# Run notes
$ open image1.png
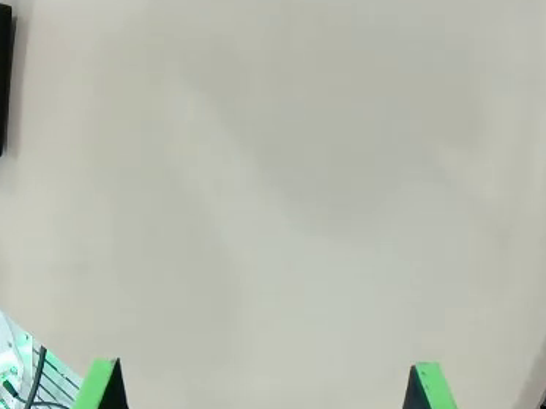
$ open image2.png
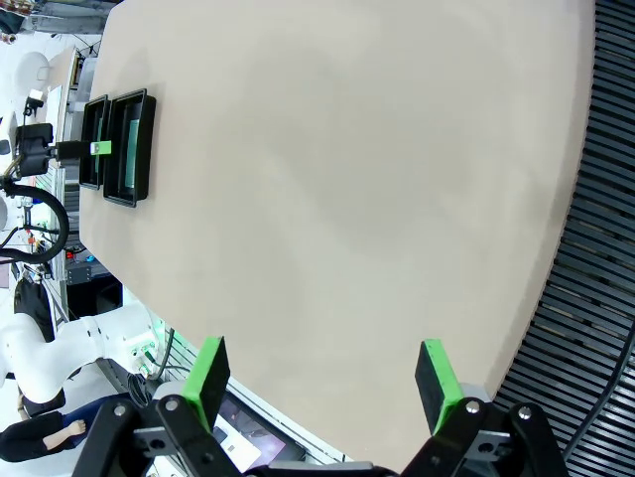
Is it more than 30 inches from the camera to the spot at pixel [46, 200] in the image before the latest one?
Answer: no
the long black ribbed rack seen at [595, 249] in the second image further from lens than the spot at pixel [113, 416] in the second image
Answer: yes
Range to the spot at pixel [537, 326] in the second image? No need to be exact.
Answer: roughly 9 inches
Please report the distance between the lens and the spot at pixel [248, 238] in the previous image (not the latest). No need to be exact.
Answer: roughly 14 inches
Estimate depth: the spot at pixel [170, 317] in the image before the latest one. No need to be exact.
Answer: roughly 16 inches
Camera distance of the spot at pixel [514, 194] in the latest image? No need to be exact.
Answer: roughly 9 inches
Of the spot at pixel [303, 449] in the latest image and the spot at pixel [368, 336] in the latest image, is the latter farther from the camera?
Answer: no
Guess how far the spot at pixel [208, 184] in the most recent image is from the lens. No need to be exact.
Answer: roughly 17 inches
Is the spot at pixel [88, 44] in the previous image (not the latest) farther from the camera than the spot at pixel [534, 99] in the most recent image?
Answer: yes
